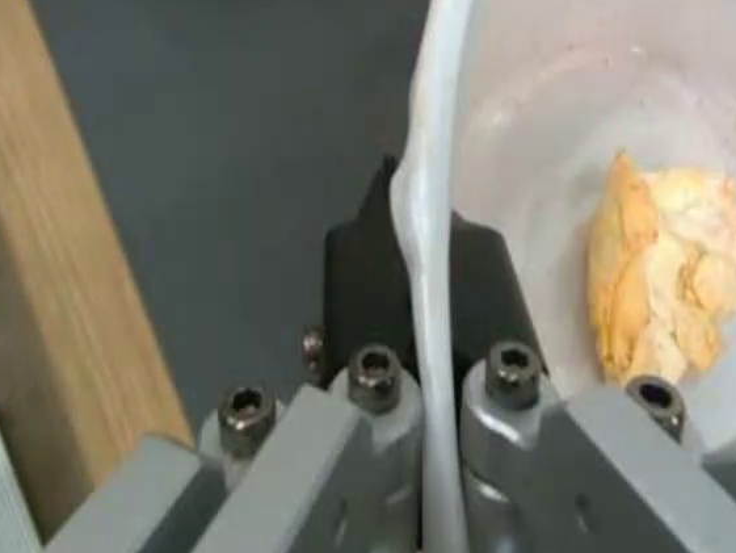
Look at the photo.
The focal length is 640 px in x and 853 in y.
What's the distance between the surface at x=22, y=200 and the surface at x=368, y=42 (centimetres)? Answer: 17.8cm
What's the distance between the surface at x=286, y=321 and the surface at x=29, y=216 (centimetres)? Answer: 11.3cm
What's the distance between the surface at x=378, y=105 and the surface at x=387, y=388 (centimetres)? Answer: 24.5cm
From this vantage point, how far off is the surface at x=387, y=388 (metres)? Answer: 0.101m
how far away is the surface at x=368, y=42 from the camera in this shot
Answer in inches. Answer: 13.3in
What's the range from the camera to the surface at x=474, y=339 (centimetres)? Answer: 11.3cm
